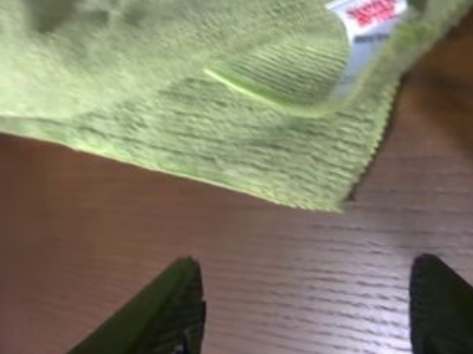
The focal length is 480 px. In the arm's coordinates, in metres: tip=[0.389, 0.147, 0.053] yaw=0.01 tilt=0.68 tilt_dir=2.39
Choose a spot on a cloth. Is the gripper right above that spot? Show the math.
Cloth: at (201, 34)
Where the gripper would land: (401, 236)
Offset right in the image ~ -0.063 m
Offset up in the image ~ 0.066 m
Image right, in the arm's axes = (cos(yaw), sin(yaw)) = (cos(0.01), sin(0.01)) = (1.000, 0.010)
Image up, in the arm's axes = (-sin(yaw), cos(yaw)) = (-0.010, 1.000)
Move = offset right * image right + offset up * image up = -0.063 * (1.000, 0.010) + 0.066 * (-0.010, 1.000) = (-0.064, 0.065) m
Goal = tip + move = (0.389, 0.147) + (-0.064, 0.065) = (0.325, 0.212) m
Distance to move = sqrt((-0.064)**2 + 0.065**2) = 0.091 m
Lined up (within 0.02 m)? 0.091 >= 0.02, so no
